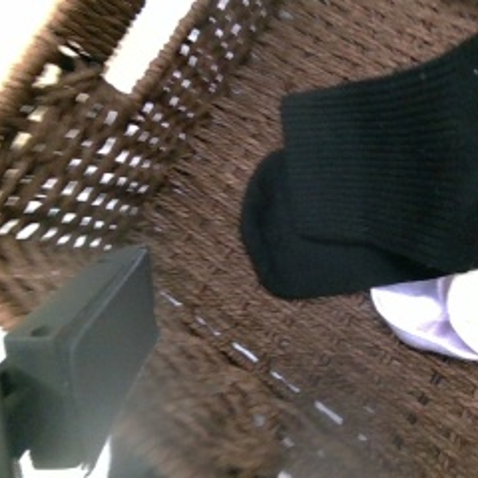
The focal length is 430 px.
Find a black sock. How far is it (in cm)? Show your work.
Location: (401, 142)
Edge pixels: (379, 79), (456, 271)
Size in the image = √((456 - 379)² + (271 - 79)²) = 207 px
Real size ≈ 8.2 cm
Depth = focal length · real size / size in the image = 430 · 8.2 / 207 = 17.0 cm
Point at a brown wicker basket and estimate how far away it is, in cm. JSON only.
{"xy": [283, 387], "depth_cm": 22.8}
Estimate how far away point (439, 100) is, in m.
0.153
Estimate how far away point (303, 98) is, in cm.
20.5
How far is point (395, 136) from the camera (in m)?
0.177
